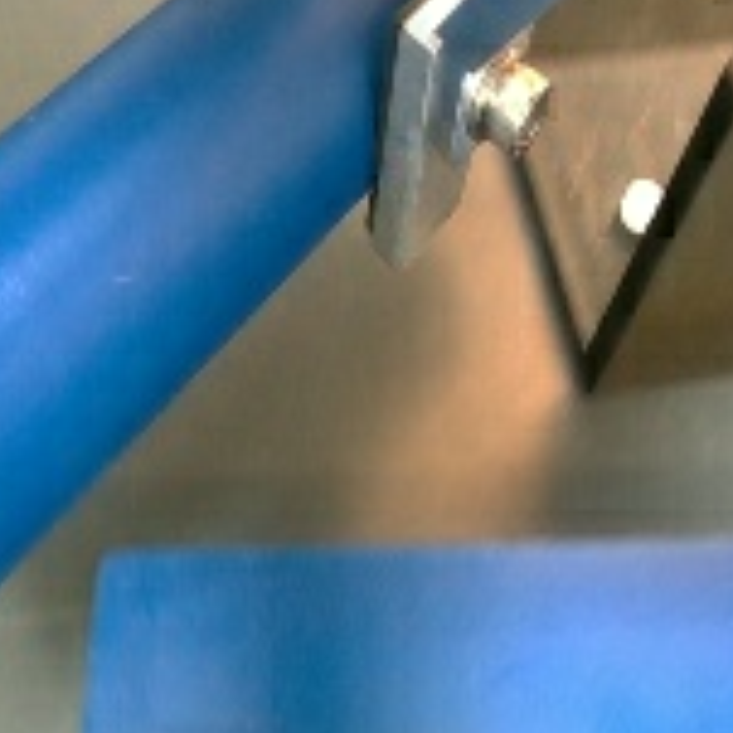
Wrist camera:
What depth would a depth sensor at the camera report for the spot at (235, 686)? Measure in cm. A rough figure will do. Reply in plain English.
In camera coordinates, the spot at (235, 686) has a depth of 10 cm.

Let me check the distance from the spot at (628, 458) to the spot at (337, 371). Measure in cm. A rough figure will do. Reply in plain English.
In the real scene, the spot at (628, 458) and the spot at (337, 371) are separated by 7 cm, point to point.

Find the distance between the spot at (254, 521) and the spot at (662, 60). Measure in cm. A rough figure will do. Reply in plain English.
From the spot at (254, 521) to the spot at (662, 60) it is 16 cm.

